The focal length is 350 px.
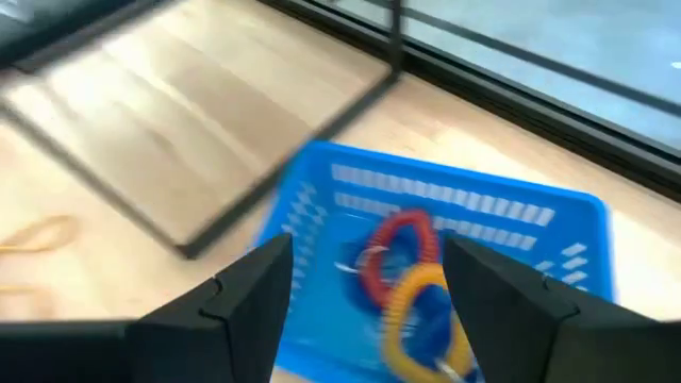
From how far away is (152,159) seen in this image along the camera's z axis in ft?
0.92

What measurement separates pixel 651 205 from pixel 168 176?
1.091 ft

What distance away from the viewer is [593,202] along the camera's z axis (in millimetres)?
156

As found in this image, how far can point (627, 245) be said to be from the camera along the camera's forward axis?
202 mm

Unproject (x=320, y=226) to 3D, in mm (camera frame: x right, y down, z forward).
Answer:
(-12, 23, 219)

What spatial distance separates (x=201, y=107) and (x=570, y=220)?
288 mm

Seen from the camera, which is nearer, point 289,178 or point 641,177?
point 289,178

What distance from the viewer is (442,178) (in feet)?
0.59

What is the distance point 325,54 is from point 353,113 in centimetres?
8.6

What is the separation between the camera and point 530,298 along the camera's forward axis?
67 millimetres

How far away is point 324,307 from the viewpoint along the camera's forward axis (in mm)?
200

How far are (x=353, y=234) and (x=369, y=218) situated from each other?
15mm

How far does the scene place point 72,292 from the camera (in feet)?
0.73

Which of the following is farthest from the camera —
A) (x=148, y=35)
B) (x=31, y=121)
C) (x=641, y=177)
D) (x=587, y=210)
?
(x=148, y=35)

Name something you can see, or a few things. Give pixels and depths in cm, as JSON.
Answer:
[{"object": "blue basket", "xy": [447, 214], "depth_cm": 19.8}, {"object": "yellow coil", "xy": [420, 310], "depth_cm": 17.5}, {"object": "red coil", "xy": [396, 250], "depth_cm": 20.6}]

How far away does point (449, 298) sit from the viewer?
0.17 m

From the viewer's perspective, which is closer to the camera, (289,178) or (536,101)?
(289,178)

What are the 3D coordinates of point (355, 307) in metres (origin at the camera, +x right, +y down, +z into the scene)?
(0.010, 0.067, 0.198)
